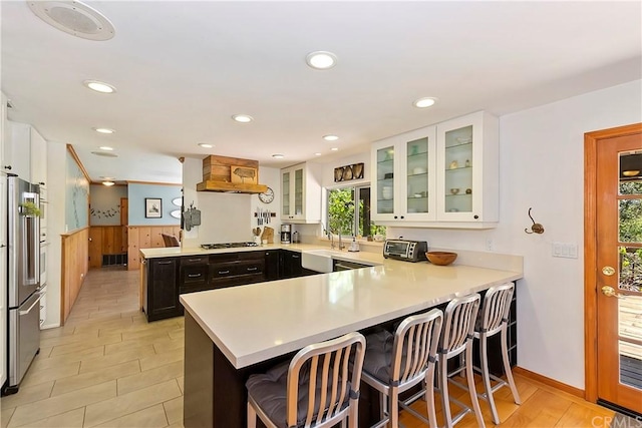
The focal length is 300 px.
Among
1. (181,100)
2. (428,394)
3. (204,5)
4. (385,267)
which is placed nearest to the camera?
(204,5)

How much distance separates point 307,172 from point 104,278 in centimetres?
533

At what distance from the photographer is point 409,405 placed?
2188 mm

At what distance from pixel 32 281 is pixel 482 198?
3.93 metres

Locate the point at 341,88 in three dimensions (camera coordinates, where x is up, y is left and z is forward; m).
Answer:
(0.87, -0.14, 2.07)

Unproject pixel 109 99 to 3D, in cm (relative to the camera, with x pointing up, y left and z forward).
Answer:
(87, 160, 228)

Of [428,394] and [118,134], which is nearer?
[428,394]

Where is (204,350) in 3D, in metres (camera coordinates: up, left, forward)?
(-0.68, 0.58, 1.49)

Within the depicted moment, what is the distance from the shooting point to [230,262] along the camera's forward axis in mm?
4363

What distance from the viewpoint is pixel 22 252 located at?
2.39m

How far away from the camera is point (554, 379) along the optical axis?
239 cm

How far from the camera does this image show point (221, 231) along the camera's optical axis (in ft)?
16.5

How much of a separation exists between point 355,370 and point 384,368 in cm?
38

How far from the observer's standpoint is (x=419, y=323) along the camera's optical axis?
1.40 m

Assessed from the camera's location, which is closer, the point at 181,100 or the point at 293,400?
the point at 293,400

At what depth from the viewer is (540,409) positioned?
212 cm

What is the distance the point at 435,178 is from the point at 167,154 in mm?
3664

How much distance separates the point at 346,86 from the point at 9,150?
119 inches

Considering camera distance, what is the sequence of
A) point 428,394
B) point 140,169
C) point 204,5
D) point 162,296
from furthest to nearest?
point 140,169
point 162,296
point 428,394
point 204,5

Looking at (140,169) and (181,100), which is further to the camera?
(140,169)

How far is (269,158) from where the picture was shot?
461cm

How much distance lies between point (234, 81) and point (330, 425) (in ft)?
6.51

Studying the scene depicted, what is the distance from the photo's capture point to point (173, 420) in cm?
201
